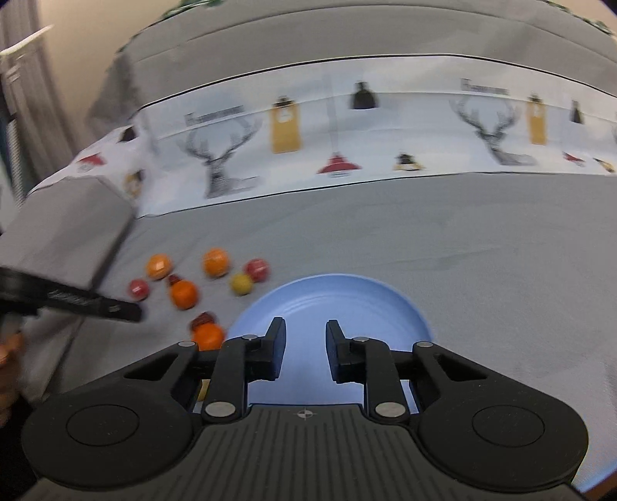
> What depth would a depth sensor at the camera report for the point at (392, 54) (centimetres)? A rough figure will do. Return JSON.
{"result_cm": 47}
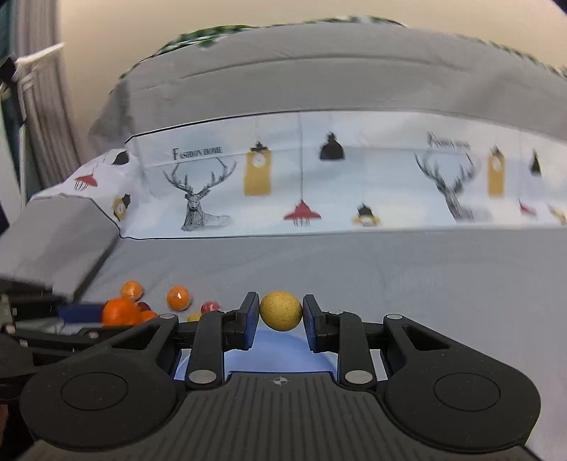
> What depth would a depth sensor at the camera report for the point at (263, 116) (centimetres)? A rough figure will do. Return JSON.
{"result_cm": 56}
